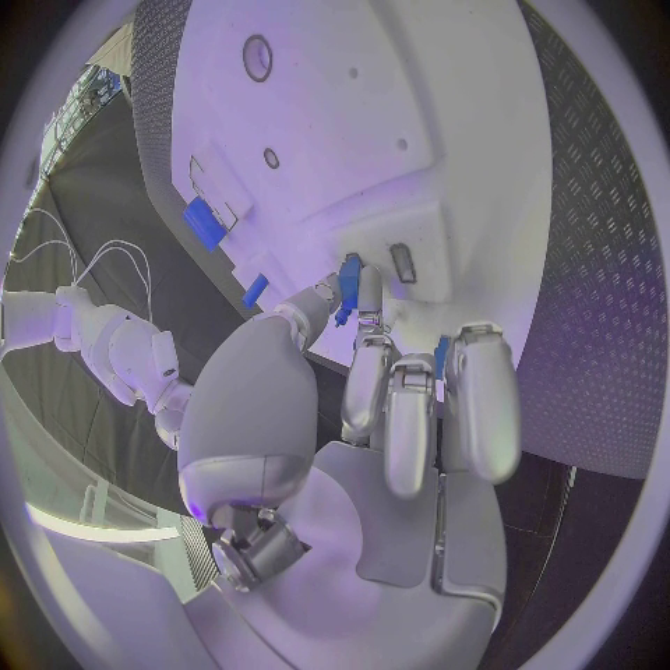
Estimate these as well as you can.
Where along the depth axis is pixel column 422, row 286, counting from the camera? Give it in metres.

0.109

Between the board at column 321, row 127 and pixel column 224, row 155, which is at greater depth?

pixel column 224, row 155

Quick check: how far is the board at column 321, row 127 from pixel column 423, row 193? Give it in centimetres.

5.7

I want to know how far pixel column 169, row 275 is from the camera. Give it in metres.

0.700

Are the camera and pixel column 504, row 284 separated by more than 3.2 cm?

yes

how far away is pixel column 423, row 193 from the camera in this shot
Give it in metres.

0.077

